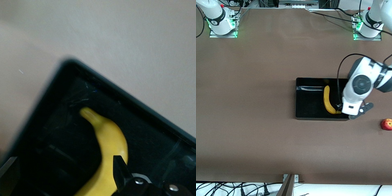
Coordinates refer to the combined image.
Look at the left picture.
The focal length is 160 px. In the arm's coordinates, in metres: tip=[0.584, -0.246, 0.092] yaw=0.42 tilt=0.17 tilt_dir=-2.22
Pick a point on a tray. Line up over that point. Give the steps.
Tray: pixel (64, 118)
Where the gripper would land: (79, 127)
Gap right in the image ≈ -0.025 m
Gap up in the image ≈ 0.015 m
Image right, in the arm's axes = (cos(yaw), sin(yaw)) = (cos(0.42), sin(0.42)) = (0.913, 0.408)
Image up, in the arm's axes = (-sin(yaw), cos(yaw)) = (-0.408, 0.913)
Move = gap right × image right + gap up × image up = -0.025 × (0.913, 0.408) + 0.015 × (-0.408, 0.913) = (-0.029, 0.003) m
Goal = tip + move = (0.584, -0.246) + (-0.029, 0.003) = (0.555, -0.243) m
Length of the move = √((-0.029)² + 0.003²) = 0.029 m
Lined up to begin with (within 0.02 m)? 0.029 ≥ 0.02, so no
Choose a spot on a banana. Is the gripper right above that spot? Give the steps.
Banana: pixel (110, 141)
Where the gripper would land: (79, 127)
Gap right in the image ≈ 0.049 m
Gap up in the image ≈ -0.006 m
Image right, in the arm's axes = (cos(yaw), sin(yaw)) = (cos(0.42), sin(0.42)) = (0.913, 0.408)
Image up, in the arm's axes = (-sin(yaw), cos(yaw)) = (-0.408, 0.913)
Move = gap right × image right + gap up × image up = 0.049 × (0.913, 0.408) + (-0.006) × (-0.408, 0.913) = (0.047, 0.015) m
Goal = tip + move = (0.584, -0.246) + (0.047, 0.015) = (0.631, -0.231) m
Length of the move = √(0.047² + 0.015²) = 0.049 m
Lined up (within 0.02 m)? 0.049 ≥ 0.02, so no
